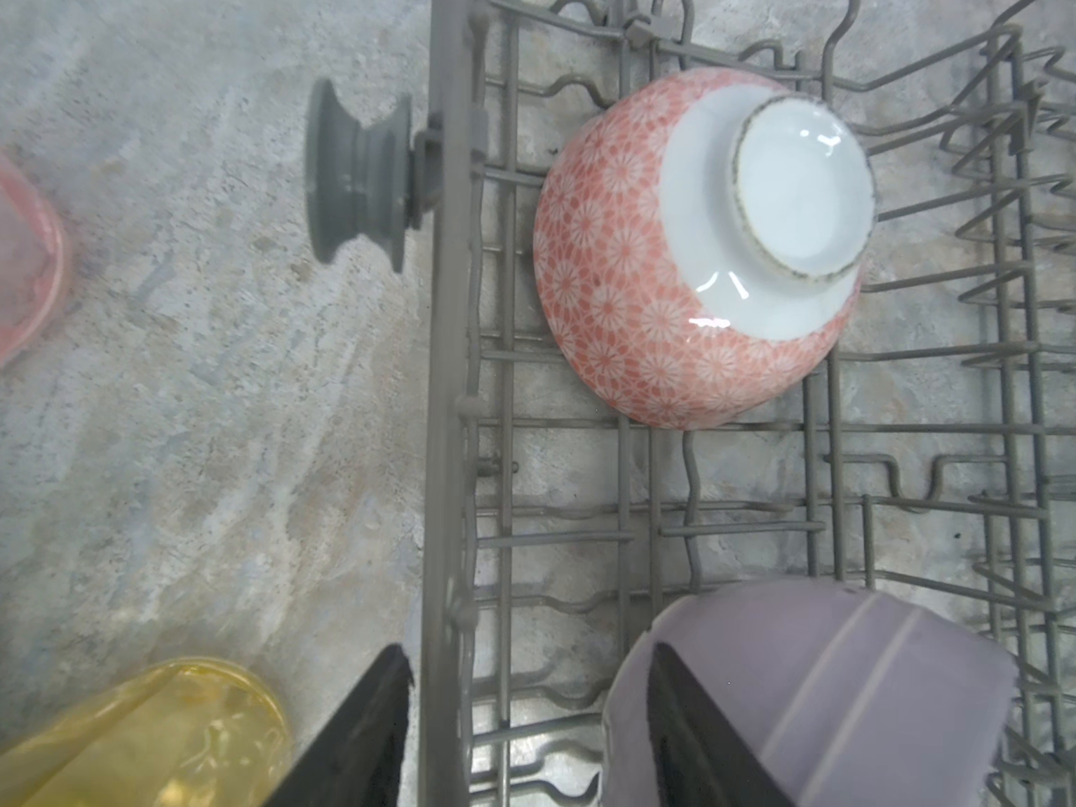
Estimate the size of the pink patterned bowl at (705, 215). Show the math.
True size: about 9.6 cm
Opposite edges: (623, 100), (792, 384)
Size in the image = sqrt((792 - 623)^2 + (384 - 100)^2) = 330 px
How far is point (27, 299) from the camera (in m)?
0.133
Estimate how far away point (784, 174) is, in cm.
12.2
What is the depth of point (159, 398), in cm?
14.3
